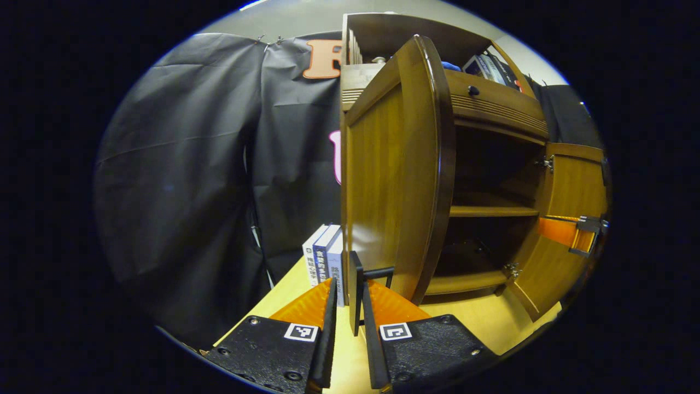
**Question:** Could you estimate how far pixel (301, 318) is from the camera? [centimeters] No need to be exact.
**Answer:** Pixel (301, 318) sits about 8 centimeters away.

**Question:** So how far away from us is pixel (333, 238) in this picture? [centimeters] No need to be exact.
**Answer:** The depth is 49 centimeters.

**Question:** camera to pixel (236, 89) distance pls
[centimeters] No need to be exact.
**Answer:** It's about 41 centimeters away.

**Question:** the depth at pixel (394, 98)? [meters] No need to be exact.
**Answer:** The camera is 0.14 meters from pixel (394, 98).

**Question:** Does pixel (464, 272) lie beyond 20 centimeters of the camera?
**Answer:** Yes.

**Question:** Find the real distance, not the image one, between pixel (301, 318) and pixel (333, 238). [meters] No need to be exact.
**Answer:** Close to 0.42 meters.

